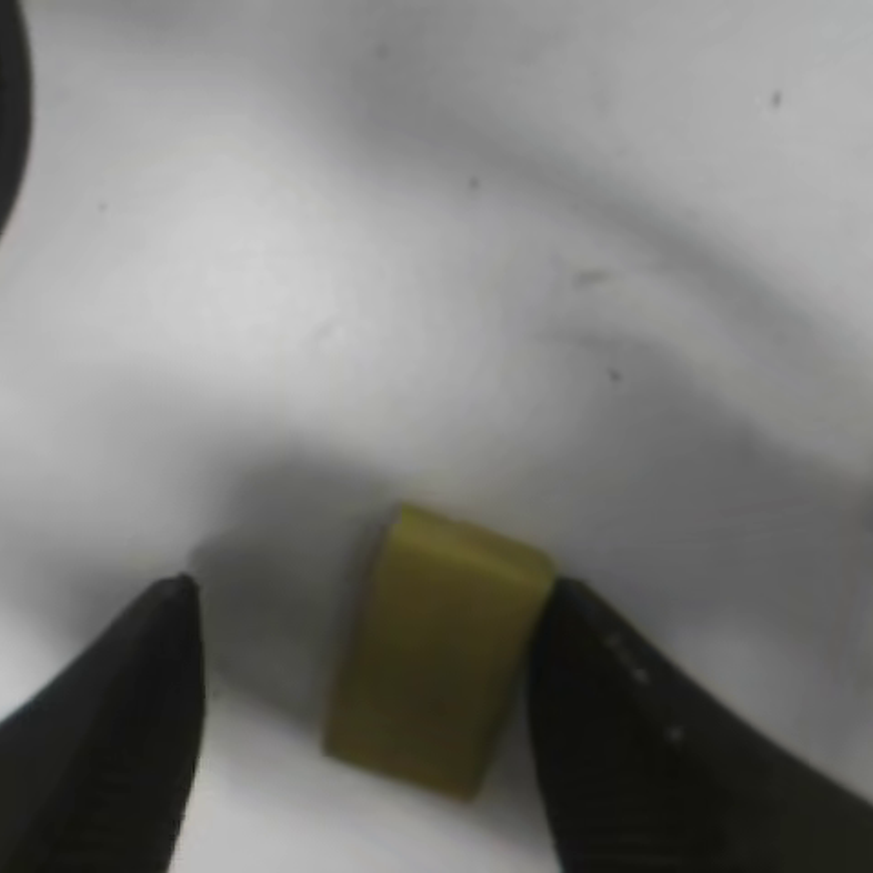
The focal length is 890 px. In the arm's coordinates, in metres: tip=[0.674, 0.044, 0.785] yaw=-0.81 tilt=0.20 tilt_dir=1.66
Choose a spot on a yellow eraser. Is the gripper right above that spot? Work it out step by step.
Yellow eraser: pixel (435, 664)
Where the gripper would land: (365, 666)
Offset right in the picture ≈ 0.009 m
Offset up in the picture ≈ 0.001 m
Picture right, in the arm's axes = (cos(yaw), sin(yaw)) = (cos(-0.81), sin(-0.81)) = (0.689, -0.724)
Picture up, in the arm's axes = (-sin(yaw), cos(yaw)) = (0.724, 0.689)
Move = offset right × picture right + offset up × picture up = 0.009 × (0.689, -0.724) + 0.001 × (0.724, 0.689) = (0.007, -0.006) m
Goal = tip + move = (0.674, 0.044) + (0.007, -0.006) = (0.681, 0.038) m
Distance to move = √(0.007² + (-0.006)²) = 0.009 m
Lined up (within 0.02 m)? 0.009 < 0.02, so yes
